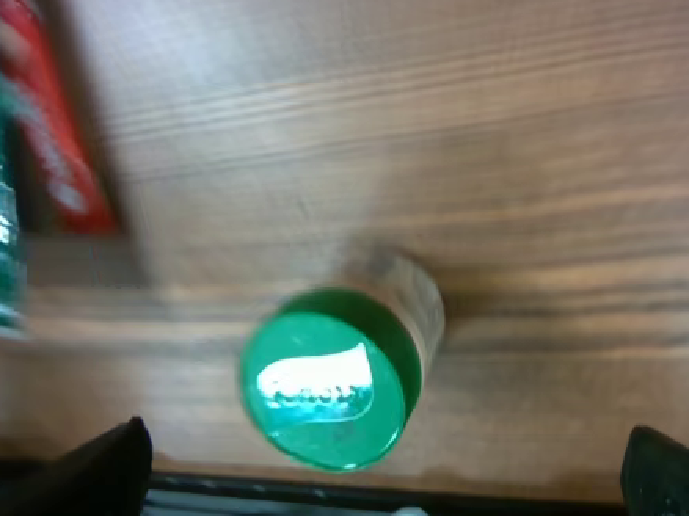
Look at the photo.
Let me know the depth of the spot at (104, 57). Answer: It's about 0.270 m away.
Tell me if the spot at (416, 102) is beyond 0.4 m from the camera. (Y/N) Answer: N.
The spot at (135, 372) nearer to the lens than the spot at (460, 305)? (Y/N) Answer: N.
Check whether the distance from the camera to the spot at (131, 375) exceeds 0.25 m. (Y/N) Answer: Y.
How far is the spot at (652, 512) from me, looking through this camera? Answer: It's 0.080 m away.
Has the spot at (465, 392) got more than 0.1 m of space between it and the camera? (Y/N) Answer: Y.
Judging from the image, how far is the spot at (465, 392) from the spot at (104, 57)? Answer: Looks like 0.251 m.
